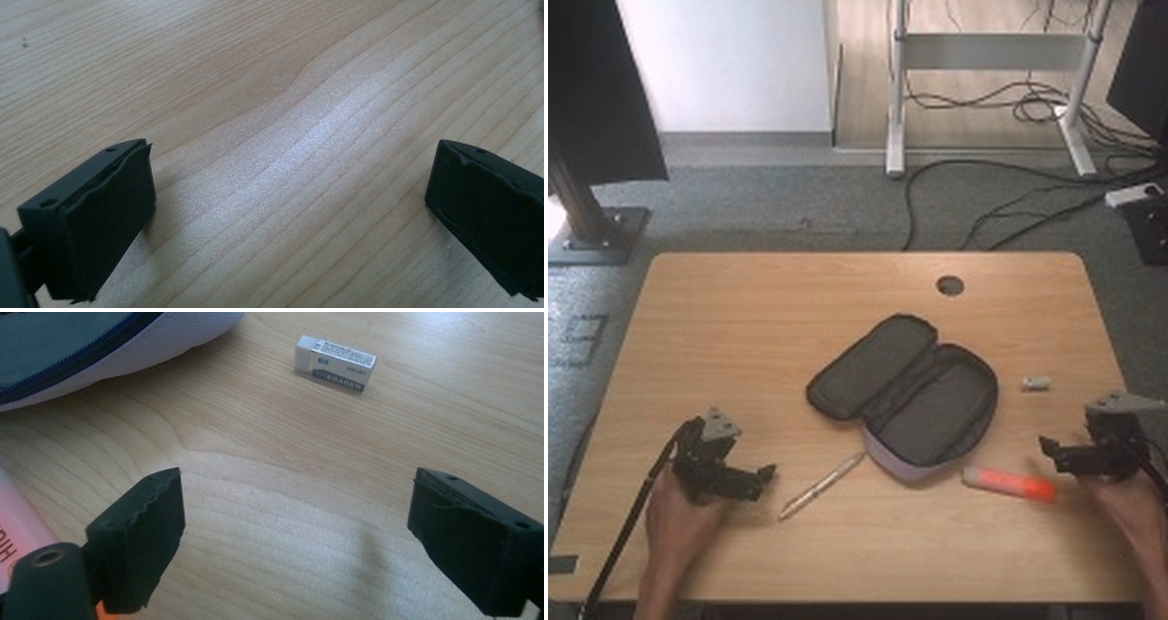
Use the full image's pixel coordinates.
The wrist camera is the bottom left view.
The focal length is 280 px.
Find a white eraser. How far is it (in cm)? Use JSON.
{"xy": [335, 364], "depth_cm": 15.1}
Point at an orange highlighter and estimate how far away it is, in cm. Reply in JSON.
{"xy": [22, 518], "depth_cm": 11.4}
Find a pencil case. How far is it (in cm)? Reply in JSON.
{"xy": [116, 351], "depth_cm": 12.1}
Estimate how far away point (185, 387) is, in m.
0.162
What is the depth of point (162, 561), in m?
0.076
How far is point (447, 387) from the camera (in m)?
0.159
